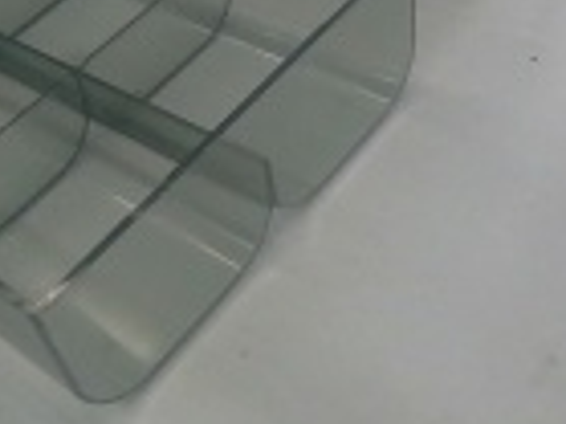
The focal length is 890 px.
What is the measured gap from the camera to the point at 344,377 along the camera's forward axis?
0.604 feet

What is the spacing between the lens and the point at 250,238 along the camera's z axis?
0.647 feet

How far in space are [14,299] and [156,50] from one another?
0.364ft

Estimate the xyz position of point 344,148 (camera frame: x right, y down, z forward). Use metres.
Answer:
(0.014, -0.016, 0.217)

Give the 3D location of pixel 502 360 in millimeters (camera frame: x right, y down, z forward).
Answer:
(43, 29, 183)

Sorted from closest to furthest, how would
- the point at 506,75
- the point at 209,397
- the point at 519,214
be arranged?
the point at 209,397 < the point at 519,214 < the point at 506,75

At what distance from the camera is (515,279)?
0.194 meters

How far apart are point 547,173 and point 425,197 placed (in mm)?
29

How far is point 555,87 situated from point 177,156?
0.098m

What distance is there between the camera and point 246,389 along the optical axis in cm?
18.4

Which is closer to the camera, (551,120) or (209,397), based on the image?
(209,397)

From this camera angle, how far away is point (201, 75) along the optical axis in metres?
0.247

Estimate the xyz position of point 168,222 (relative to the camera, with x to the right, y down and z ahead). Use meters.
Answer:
(-0.022, 0.002, 0.168)

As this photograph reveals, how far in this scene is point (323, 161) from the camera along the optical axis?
21.1cm

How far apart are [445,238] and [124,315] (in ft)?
0.250

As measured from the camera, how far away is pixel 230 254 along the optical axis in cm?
19.3

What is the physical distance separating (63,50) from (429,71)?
0.361 feet

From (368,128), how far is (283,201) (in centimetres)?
3.5

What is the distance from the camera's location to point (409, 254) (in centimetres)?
20.2

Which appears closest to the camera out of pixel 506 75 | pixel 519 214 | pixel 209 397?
pixel 209 397

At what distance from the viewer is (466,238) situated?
0.666 ft

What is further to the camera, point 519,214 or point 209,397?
point 519,214
